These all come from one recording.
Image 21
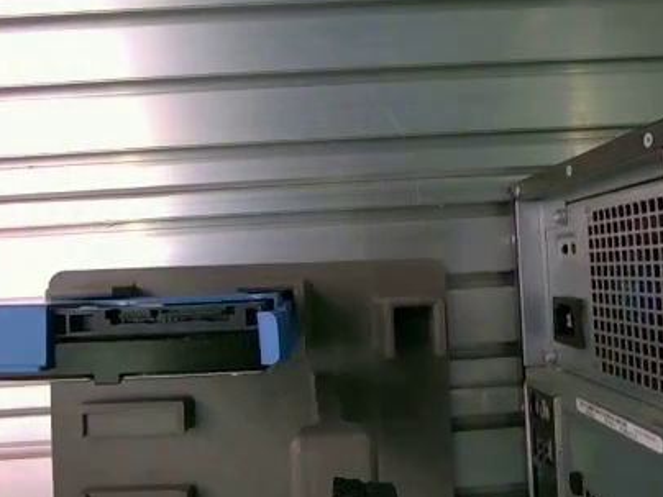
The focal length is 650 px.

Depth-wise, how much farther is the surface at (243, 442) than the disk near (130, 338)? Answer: 14.4 cm
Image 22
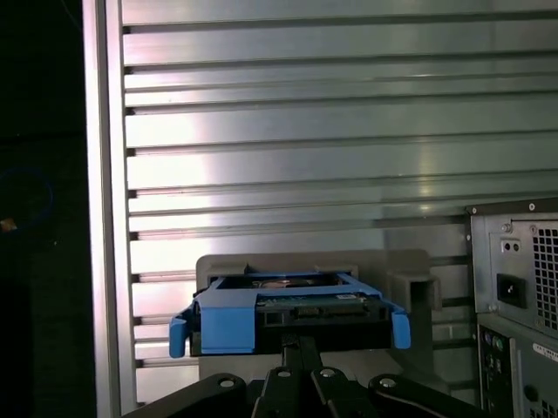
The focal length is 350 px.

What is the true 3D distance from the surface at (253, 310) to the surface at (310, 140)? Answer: 20.4 cm
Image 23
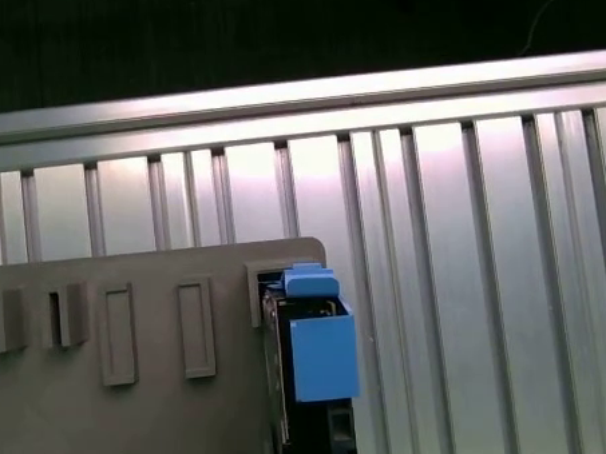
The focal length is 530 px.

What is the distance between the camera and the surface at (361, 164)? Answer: 33.6 cm
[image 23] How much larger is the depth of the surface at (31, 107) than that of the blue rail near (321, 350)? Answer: 90.7 cm
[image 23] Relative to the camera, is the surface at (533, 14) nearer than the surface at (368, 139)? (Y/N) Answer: N
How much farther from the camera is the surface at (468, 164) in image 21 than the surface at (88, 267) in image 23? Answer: 6.0 cm
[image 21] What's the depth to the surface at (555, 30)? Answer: 37.2 cm
